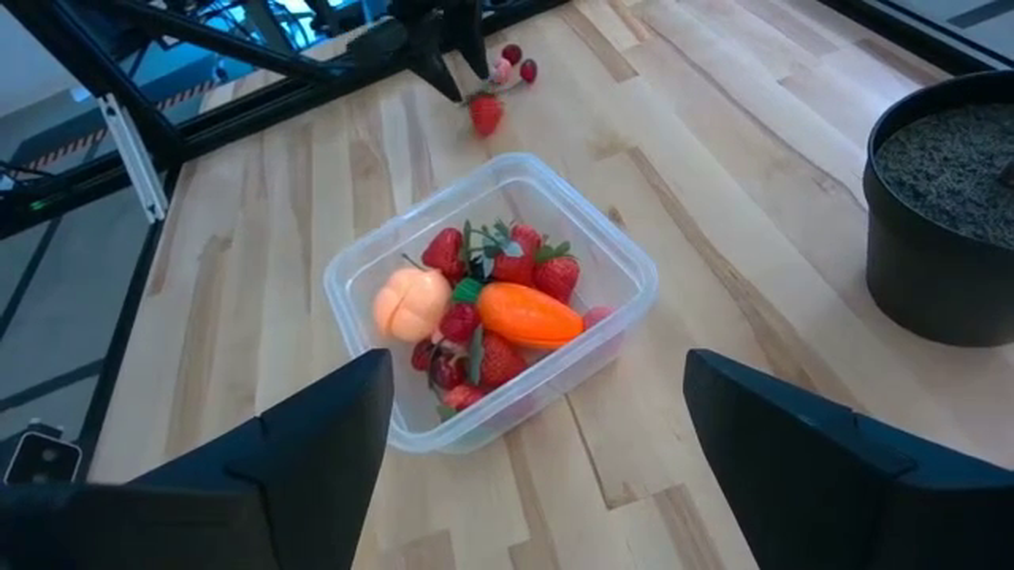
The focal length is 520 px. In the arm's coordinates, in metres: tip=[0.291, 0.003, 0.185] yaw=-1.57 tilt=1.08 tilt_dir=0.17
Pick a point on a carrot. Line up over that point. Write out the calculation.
Carrot: at (523, 314)
Spot straight below the gripper: (644, 564)
Gap right in the picture ≈ -0.047 m
Gap up in the picture ≈ 0.135 m
Picture right, in the arm's axes = (cos(yaw), sin(yaw)) = (cos(-1.57), sin(-1.57)) = (0.001, -1.000)
Picture up, in the arm's axes = (-sin(yaw), cos(yaw)) = (1.000, 0.001)
Move = gap right × picture right + gap up × picture up = -0.047 × (0.001, -1.000) + 0.135 × (1.000, 0.001) = (0.135, 0.047) m
Target = tip + move = (0.291, 0.003) + (0.135, 0.047) = (0.426, 0.050) m
Distance to move = √(0.135² + 0.047²) = 0.143 m
Lined up before moving (within 0.02 m)? 0.143 ≥ 0.02, so no
